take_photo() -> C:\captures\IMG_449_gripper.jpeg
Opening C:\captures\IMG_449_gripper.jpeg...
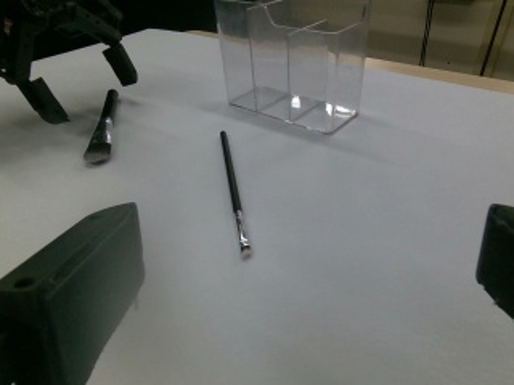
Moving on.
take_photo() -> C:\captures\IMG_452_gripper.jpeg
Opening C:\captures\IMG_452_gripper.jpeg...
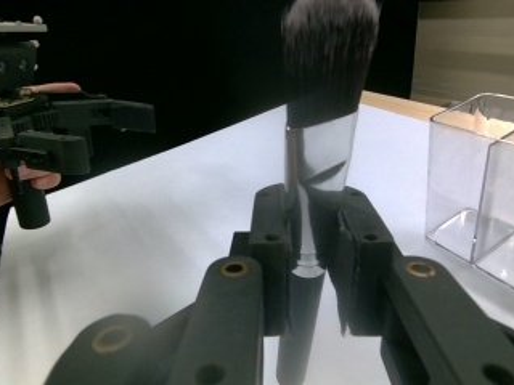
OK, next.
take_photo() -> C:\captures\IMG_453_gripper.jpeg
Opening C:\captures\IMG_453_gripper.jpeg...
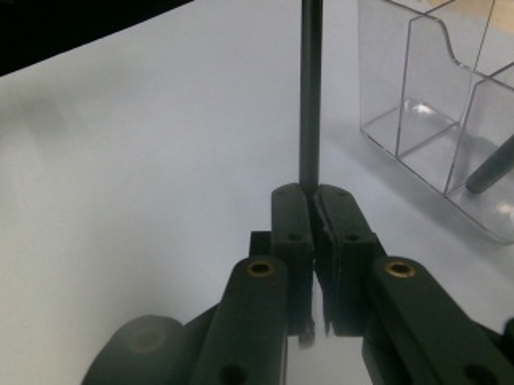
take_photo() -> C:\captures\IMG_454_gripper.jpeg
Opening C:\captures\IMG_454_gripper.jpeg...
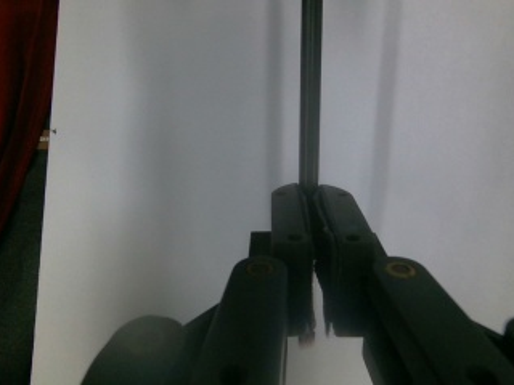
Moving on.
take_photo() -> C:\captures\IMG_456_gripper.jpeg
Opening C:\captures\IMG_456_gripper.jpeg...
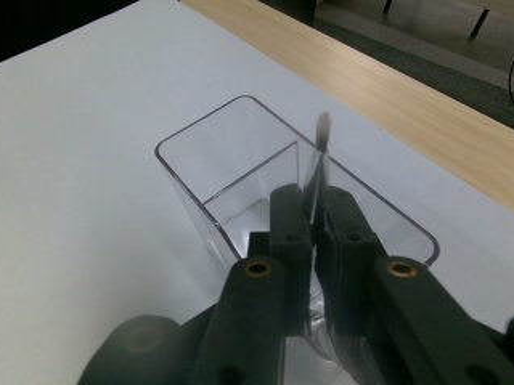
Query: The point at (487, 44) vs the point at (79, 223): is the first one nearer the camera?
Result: nope
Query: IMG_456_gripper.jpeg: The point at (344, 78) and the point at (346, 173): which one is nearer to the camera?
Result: The point at (346, 173), I think.
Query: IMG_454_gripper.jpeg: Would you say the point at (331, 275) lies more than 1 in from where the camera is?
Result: yep
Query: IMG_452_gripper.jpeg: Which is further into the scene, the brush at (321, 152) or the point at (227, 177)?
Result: Farther: the point at (227, 177)
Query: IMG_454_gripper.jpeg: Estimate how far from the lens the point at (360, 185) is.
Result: Close to 5.9 in.
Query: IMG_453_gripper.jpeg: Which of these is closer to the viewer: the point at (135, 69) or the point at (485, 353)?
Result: That's the point at (485, 353).
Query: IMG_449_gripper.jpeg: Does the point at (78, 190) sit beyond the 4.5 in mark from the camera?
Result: yep
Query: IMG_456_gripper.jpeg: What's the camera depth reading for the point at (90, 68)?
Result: That's 15.9 in.
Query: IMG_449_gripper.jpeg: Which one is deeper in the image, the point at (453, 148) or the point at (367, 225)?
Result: The point at (453, 148) lies farther out.
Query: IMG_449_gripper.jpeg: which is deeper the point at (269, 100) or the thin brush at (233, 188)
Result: That would be the point at (269, 100).
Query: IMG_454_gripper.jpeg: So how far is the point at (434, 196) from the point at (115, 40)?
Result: Close to 6.1 in.
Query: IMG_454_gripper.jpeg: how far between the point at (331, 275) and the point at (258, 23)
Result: I get 4.7 in.
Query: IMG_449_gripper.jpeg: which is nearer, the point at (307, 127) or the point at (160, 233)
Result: Closer: the point at (160, 233)
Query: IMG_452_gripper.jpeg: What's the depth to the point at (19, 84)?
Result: The point at (19, 84) sits about 10.9 in away.
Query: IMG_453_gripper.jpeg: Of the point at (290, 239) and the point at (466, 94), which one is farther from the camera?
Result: The point at (466, 94) sits farther back.
